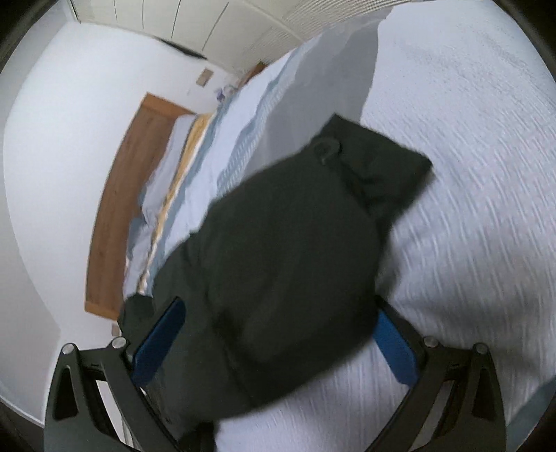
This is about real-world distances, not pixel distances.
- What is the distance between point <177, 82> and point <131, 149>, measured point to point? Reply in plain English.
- The distance of point <177, 82> from point <131, 149> is about 60.5cm.
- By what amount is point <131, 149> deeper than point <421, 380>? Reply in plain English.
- Subtracting the depth of point <421, 380> from that of point <131, 149> gives 111.4cm.
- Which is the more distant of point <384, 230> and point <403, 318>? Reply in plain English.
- For point <384, 230> versus point <403, 318>, the deeper object is point <384, 230>.
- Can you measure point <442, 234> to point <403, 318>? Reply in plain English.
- The distance from point <442, 234> to point <403, 318> is 3.7cm.
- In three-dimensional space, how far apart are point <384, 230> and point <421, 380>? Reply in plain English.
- From point <384, 230> to point <421, 380> it is 7.0cm.
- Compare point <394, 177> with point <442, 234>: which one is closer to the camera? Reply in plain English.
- Comparing how far point <394, 177> and point <442, 234> are from the camera, the nearer is point <442, 234>.
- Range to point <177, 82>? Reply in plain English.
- Point <177, 82> sits 117.0cm from the camera.
